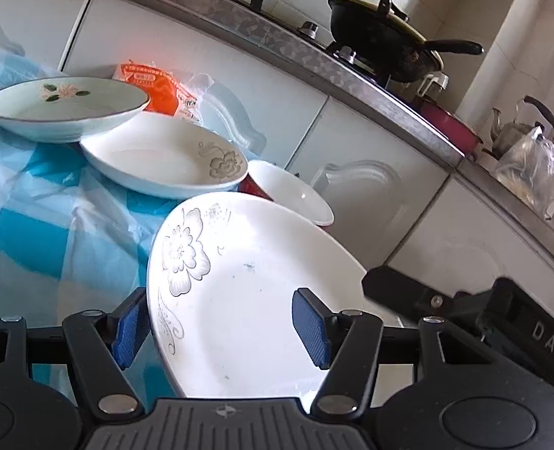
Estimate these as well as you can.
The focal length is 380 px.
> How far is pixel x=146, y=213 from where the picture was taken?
282 mm
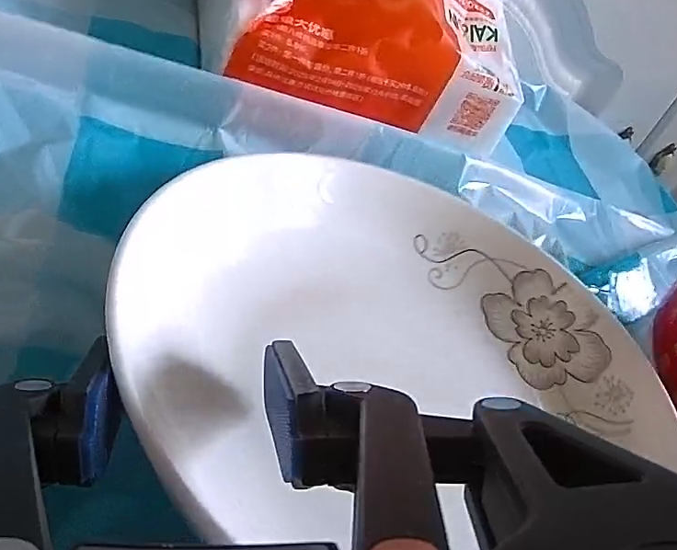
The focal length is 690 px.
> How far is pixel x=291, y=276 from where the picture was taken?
191 mm
